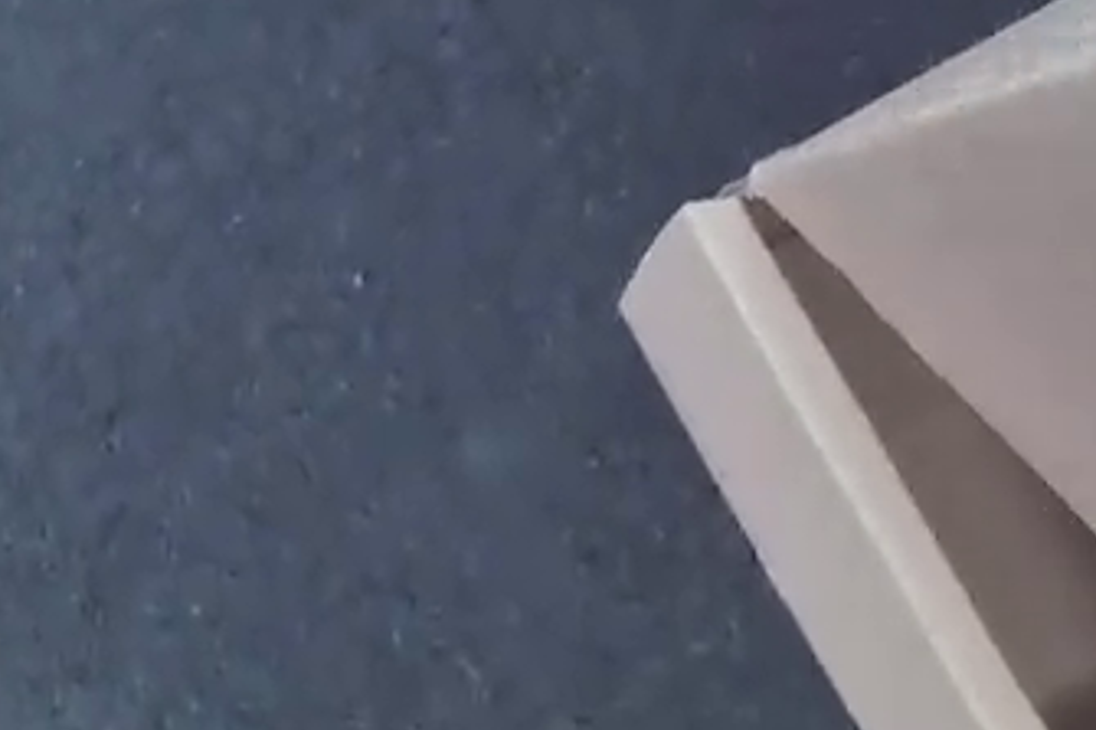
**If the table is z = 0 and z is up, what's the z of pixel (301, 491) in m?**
about 0.00m

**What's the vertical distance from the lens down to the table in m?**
about 0.26m

